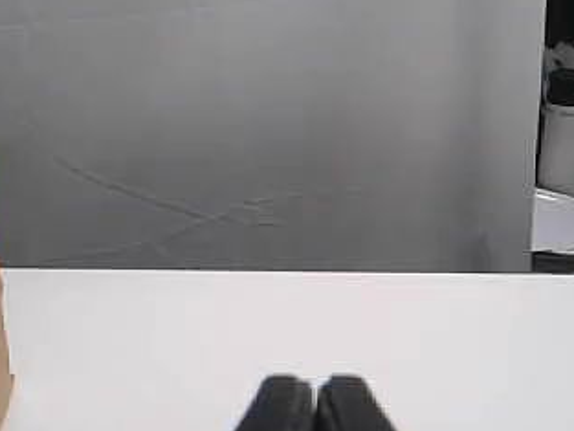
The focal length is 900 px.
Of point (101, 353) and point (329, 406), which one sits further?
point (101, 353)

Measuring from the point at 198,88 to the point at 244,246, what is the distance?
174mm

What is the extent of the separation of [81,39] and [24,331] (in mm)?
381

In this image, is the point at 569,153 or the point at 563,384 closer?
the point at 563,384

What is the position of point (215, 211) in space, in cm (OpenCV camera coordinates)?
(-7.5, -0.4, 94.6)

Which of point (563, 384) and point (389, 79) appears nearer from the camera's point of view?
point (563, 384)

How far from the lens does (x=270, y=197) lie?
936mm

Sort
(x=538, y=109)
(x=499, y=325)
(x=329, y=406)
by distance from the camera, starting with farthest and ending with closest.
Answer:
(x=538, y=109)
(x=499, y=325)
(x=329, y=406)

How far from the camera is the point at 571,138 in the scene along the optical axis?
121.8 cm

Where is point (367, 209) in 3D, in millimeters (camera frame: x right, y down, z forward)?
(83, -6, 926)

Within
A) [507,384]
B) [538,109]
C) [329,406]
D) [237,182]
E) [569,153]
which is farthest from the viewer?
[569,153]

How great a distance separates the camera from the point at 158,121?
0.916m

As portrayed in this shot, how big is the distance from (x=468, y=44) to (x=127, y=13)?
1.070 feet

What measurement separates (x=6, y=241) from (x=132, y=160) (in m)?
0.166

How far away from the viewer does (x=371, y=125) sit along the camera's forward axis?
2.931 feet

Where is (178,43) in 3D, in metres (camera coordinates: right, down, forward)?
(-0.105, -0.168, 0.886)

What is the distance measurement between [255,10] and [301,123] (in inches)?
4.69

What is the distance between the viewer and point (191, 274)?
2.291 feet

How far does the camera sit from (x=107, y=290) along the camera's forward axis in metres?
0.670

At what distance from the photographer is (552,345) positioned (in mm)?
594

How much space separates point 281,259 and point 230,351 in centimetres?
38.1

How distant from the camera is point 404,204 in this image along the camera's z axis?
3.003 ft

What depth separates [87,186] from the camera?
0.943m
